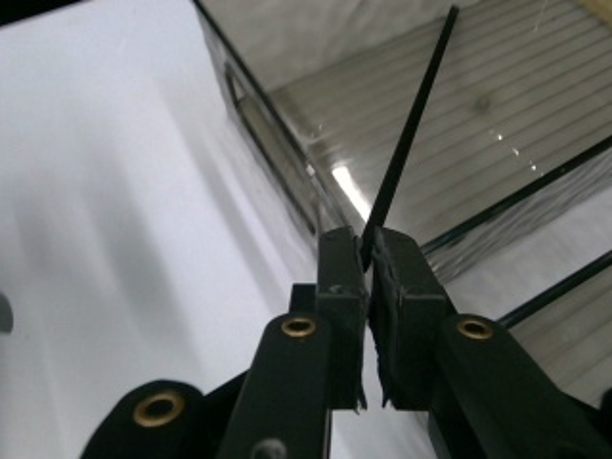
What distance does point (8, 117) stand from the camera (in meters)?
0.257

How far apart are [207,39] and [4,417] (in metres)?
0.184

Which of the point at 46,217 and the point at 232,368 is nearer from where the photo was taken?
the point at 232,368

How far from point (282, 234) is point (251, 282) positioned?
28 mm

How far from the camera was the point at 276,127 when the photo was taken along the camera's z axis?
0.144m

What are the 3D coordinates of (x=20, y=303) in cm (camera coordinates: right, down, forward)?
(-13.6, 3.5, 20.2)

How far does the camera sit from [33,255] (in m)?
0.214

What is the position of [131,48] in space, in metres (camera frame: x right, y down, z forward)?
(-0.116, -0.120, 0.278)

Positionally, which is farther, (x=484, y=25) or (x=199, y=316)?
(x=484, y=25)

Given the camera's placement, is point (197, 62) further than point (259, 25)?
Yes

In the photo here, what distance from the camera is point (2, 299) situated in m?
0.125

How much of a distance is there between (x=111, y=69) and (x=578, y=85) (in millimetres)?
288

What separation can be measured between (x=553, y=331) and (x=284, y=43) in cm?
19.7

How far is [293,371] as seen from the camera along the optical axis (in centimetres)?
5.8

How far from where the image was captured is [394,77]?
0.816 ft

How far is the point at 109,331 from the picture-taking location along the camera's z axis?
19.2 centimetres

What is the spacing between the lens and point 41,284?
0.676 feet

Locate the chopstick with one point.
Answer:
[408,125]
